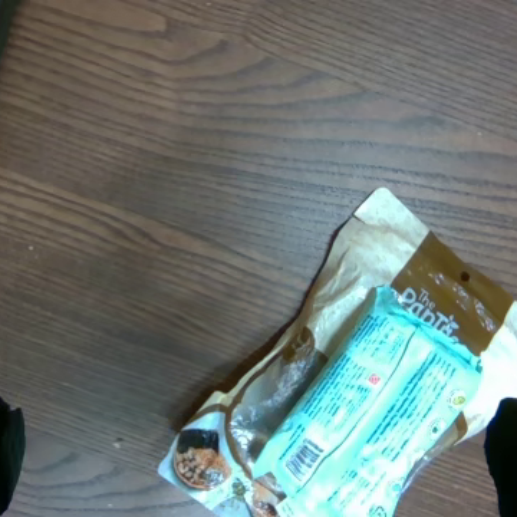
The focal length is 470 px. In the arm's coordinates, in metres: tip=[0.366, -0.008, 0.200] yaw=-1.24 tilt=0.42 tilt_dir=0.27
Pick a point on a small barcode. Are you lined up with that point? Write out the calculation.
Small barcode: pixel (305, 458)
Going straight down, the gripper lands at: (227, 299)
Error right in the image: about 0.043 m
Error up in the image: about -0.080 m
Image right, in the arm's axes = (cos(yaw), sin(yaw)) = (cos(-1.24), sin(-1.24)) = (0.325, -0.946)
Image up, in the arm's axes = (-sin(yaw), cos(yaw)) = (0.946, 0.325)
Move = error right * image right + error up * image up = 0.043 * (0.325, -0.946) + (-0.080) * (0.946, 0.325) = (-0.062, -0.067) m
New position = tip + move = (0.366, -0.008) + (-0.062, -0.067) = (0.304, -0.075) m
Distance to move = sqrt((-0.062)^2 + (-0.067)^2) = 0.091 m
Lined up (within 0.02 m)? 0.091 >= 0.02, so no
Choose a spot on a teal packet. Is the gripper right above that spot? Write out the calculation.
Teal packet: pixel (388, 395)
Going straight down, the gripper lands at: (227, 299)
Error right in the image: about 0.088 m
Error up in the image: about -0.044 m
Image right, in the arm's axes = (cos(yaw), sin(yaw)) = (cos(-1.24), sin(-1.24)) = (0.325, -0.946)
Image up, in the arm's axes = (-sin(yaw), cos(yaw)) = (0.946, 0.325)
Move = error right * image right + error up * image up = 0.088 * (0.325, -0.946) + (-0.044) * (0.946, 0.325) = (-0.013, -0.098) m
New position = tip + move = (0.366, -0.008) + (-0.013, -0.098) = (0.353, -0.106) m
Distance to move = sqrt((-0.013)^2 + (-0.098)^2) = 0.099 m
Lined up (within 0.02 m)? 0.099 >= 0.02, so no
